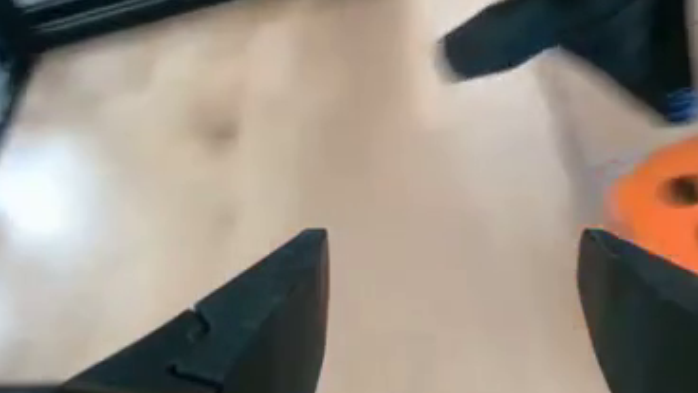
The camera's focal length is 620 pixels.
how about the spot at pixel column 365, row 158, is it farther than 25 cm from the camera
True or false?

True.

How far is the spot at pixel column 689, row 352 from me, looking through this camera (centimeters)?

Roughly 7.2 cm.

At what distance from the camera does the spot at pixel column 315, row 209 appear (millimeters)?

Depth: 424 mm.

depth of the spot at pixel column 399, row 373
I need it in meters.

Its depth is about 0.337 m.

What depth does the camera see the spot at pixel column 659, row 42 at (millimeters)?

The spot at pixel column 659, row 42 sits about 274 mm away.

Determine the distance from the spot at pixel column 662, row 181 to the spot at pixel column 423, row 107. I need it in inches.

Just about 8.5 in.

